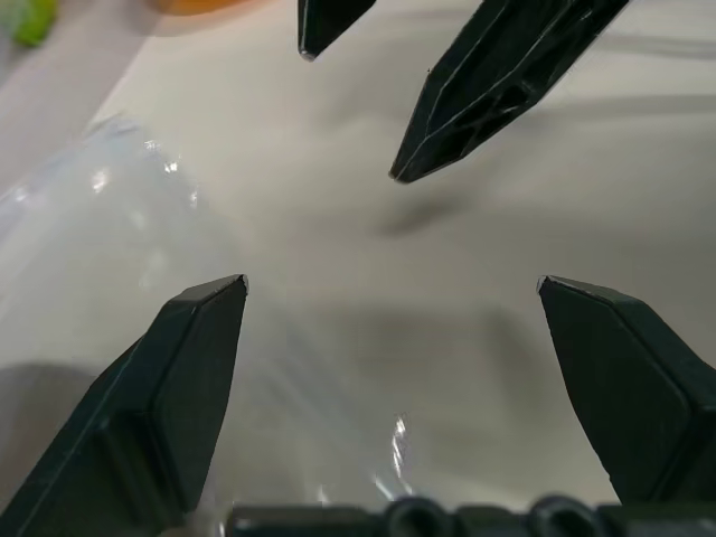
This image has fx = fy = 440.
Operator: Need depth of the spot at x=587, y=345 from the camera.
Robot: That's 8.3 centimeters.
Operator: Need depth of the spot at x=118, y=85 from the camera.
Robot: That's 32.3 centimeters.
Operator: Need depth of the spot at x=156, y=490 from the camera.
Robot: That's 6.4 centimeters.
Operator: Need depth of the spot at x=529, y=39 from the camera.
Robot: That's 9.2 centimeters.
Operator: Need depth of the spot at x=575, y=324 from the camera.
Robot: That's 8.9 centimeters.
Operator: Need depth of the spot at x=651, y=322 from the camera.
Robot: That's 7.3 centimeters.
